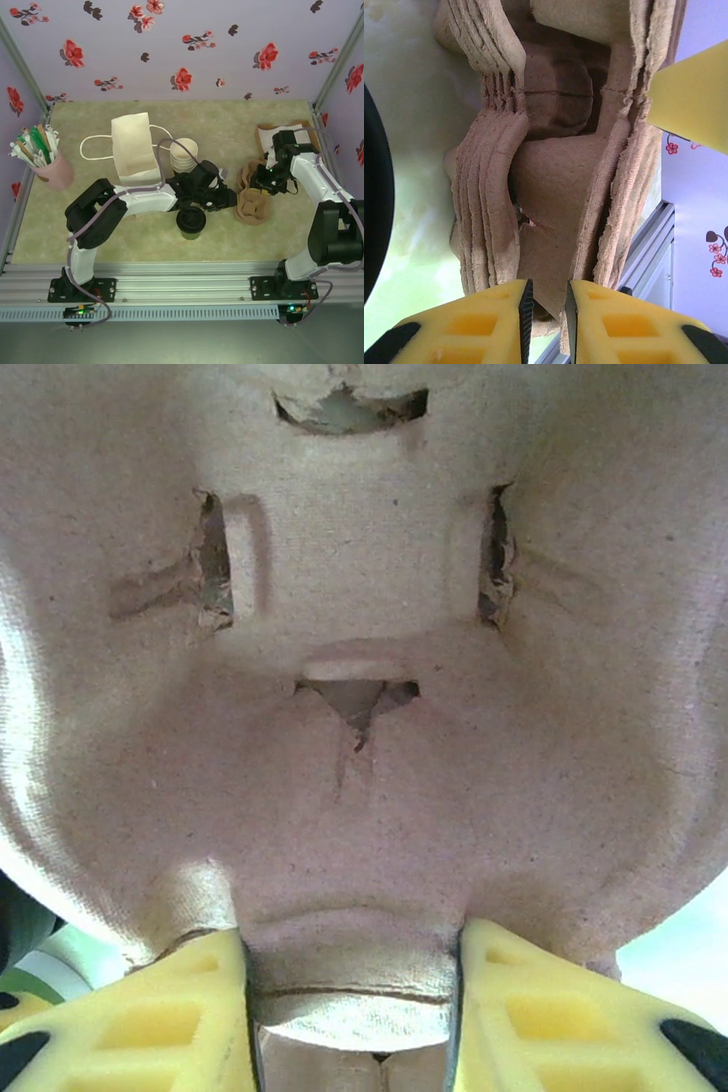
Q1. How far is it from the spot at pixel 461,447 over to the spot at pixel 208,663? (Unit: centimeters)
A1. ~5.7 cm

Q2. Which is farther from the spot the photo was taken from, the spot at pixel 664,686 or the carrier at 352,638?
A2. the carrier at 352,638

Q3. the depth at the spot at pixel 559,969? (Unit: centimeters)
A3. ~7.5 cm

